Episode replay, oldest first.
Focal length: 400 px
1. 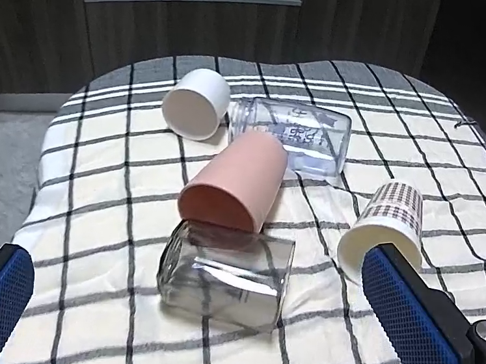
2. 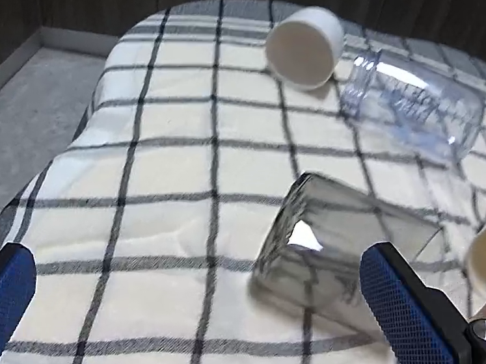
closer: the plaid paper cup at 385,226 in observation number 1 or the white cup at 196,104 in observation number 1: The plaid paper cup.
